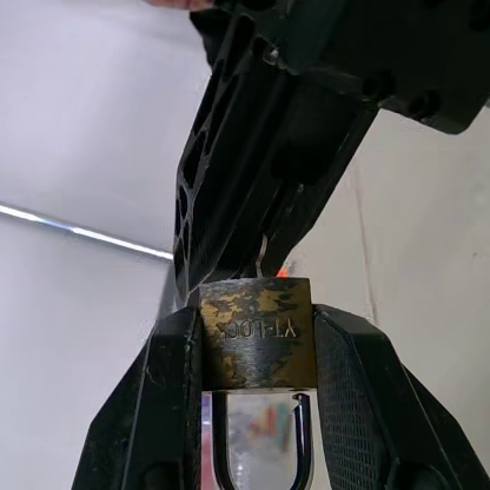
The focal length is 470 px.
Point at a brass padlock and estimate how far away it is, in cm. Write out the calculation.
Location: (256, 335)
Edges: (254, 278), (260, 387)
Size in pixels = √((260 − 254)² + (387 − 278)²) = 109 px
Physical size ≈ 2.3 cm
Distance from the camera = focal length × physical size ÷ size in pixels = 470 × 2.3 ÷ 109 = 9.9 cm
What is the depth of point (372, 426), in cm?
6.3
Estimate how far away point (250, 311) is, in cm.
9.7
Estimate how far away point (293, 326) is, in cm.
9.5
